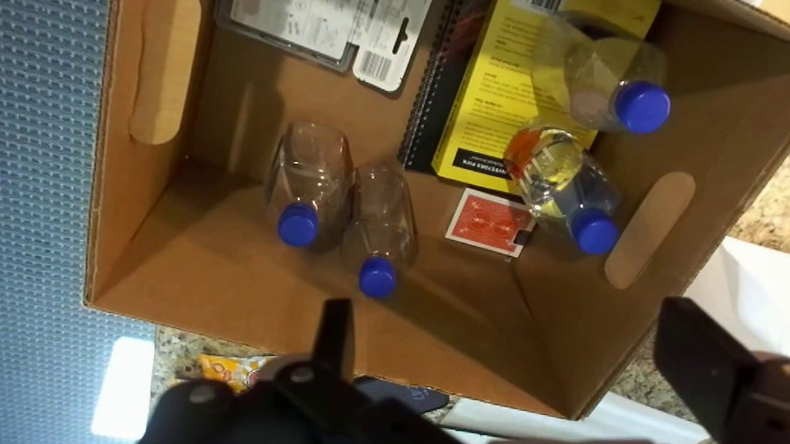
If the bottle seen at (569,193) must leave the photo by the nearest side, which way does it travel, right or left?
right
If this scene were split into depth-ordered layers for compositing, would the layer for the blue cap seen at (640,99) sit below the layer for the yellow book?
no
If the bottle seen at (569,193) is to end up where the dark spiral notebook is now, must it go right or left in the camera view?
left
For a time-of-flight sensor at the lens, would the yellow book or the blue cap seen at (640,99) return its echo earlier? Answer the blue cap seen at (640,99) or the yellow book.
the blue cap
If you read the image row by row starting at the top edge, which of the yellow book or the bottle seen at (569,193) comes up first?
the yellow book
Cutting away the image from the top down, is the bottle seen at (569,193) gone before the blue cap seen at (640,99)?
no
